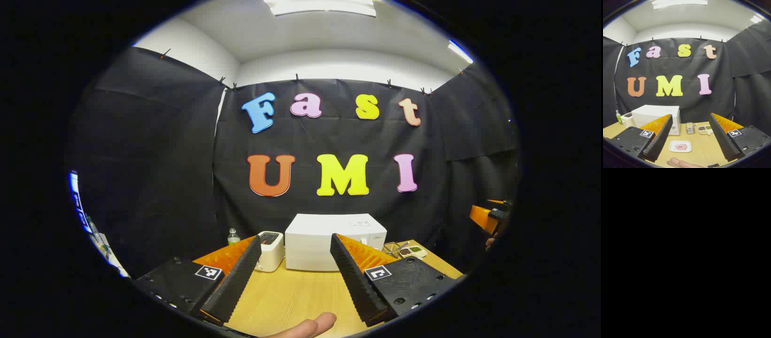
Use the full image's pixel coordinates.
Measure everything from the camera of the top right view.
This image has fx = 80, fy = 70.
Query: how far between the spot at x=671, y=34 and the small metal holder at pixel x=690, y=128
A rough figure will do.
Result: Roughly 1625 mm in a straight line.
Query: Assess if the spot at x=727, y=56 is at a larger distance from the camera than the small metal holder at pixel x=690, y=128.
Result: yes
Query: Report the depth value at the spot at x=671, y=34. A rough figure will do.
Result: Maybe 1100 mm.
Query: Please compare the spot at x=748, y=64 and the spot at x=649, y=64 and say which is nearer to the camera.
Result: The spot at x=748, y=64 is in front.
Query: Find the depth of the spot at x=728, y=46. A rough figure will do.
Result: It's roughly 1018 mm from the lens.
Query: What is the distance between the camera and the spot at x=671, y=77? A rough figure will do.
Result: 961 mm, roughly.
Query: What's the camera depth reading for the spot at x=719, y=46? A rough figure will do.
Result: The depth is 1057 mm.
